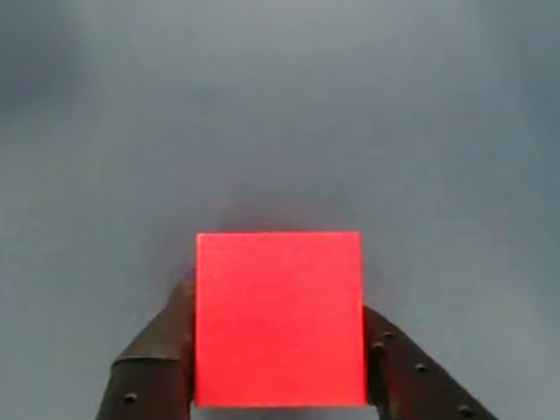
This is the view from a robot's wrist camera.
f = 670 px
1. What's the grasp width for the red cube @ [279, 288]?
(A) 33 mm
(B) 51 mm
A
